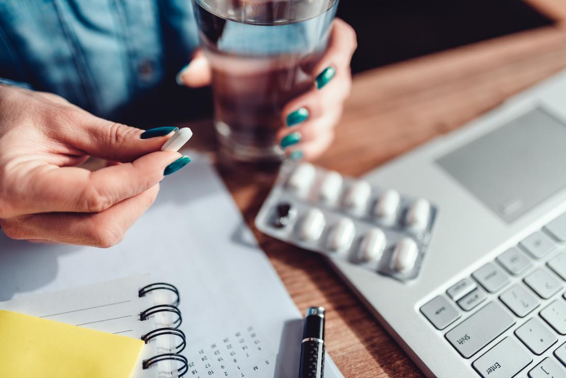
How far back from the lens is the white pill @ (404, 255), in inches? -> 12.9 in
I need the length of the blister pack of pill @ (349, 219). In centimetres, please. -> 9.6 cm
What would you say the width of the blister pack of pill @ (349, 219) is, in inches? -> 1.9 in
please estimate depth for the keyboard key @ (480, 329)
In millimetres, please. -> 304 mm
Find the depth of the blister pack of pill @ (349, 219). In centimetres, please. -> 34.5 cm
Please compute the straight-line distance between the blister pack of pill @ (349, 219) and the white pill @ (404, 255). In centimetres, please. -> 3.8 cm
